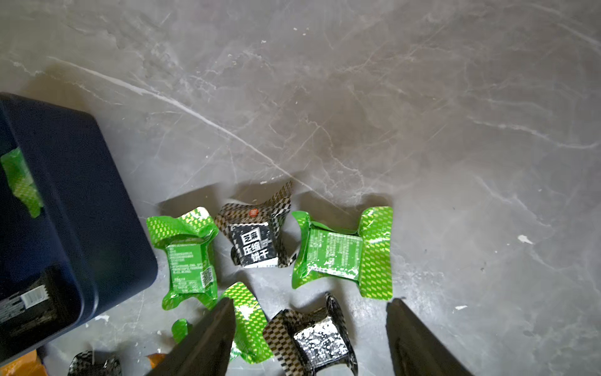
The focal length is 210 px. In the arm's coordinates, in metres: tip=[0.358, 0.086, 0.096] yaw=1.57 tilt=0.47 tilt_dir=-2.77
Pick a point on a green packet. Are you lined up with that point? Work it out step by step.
Green packet: pixel (345, 253)
Going straight down, the gripper lands at: (323, 253)
Error right in the picture ~ 0.018 m
Error up in the picture ~ 0.001 m
Picture right, in the arm's axes = (cos(yaw), sin(yaw)) = (cos(1.57), sin(1.57)) = (0.001, 1.000)
Picture up, in the arm's axes = (-sin(yaw), cos(yaw)) = (-1.000, 0.001)
Move = error right * picture right + error up * picture up = 0.018 * (0.001, 1.000) + 0.001 * (-1.000, 0.001) = (-0.001, 0.018) m
Goal = tip + move = (0.358, 0.086) + (-0.001, 0.018) = (0.357, 0.104) m
Distance to move = sqrt((-0.001)**2 + 0.018**2) = 0.018 m
Lined up (within 0.02 m)? 0.018 < 0.02, so yes
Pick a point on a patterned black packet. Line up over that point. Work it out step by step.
Patterned black packet: pixel (249, 225)
Going straight down, the gripper lands at: (323, 253)
Error right in the picture ~ -0.055 m
Error up in the picture ~ 0.023 m
Picture right, in the arm's axes = (cos(yaw), sin(yaw)) = (cos(1.57), sin(1.57)) = (0.001, 1.000)
Picture up, in the arm's axes = (-sin(yaw), cos(yaw)) = (-1.000, 0.001)
Move = error right * picture right + error up * picture up = -0.055 * (0.001, 1.000) + 0.023 * (-1.000, 0.001) = (-0.023, -0.055) m
Goal = tip + move = (0.358, 0.086) + (-0.023, -0.055) = (0.335, 0.031) m
Distance to move = sqrt((-0.023)**2 + (-0.055)**2) = 0.060 m
Lined up already (within 0.02 m)? 0.060 >= 0.02, so no
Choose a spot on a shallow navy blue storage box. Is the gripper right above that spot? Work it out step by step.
Shallow navy blue storage box: pixel (86, 238)
Going straight down, the gripper lands at: (323, 253)
Error right in the picture ~ -0.180 m
Error up in the picture ~ 0.012 m
Picture right, in the arm's axes = (cos(yaw), sin(yaw)) = (cos(1.57), sin(1.57)) = (0.001, 1.000)
Picture up, in the arm's axes = (-sin(yaw), cos(yaw)) = (-1.000, 0.001)
Move = error right * picture right + error up * picture up = -0.180 * (0.001, 1.000) + 0.012 * (-1.000, 0.001) = (-0.012, -0.180) m
Goal = tip + move = (0.358, 0.086) + (-0.012, -0.180) = (0.346, -0.094) m
Distance to move = sqrt((-0.012)**2 + (-0.180)**2) = 0.180 m
Lined up (within 0.02 m)? 0.180 >= 0.02, so no
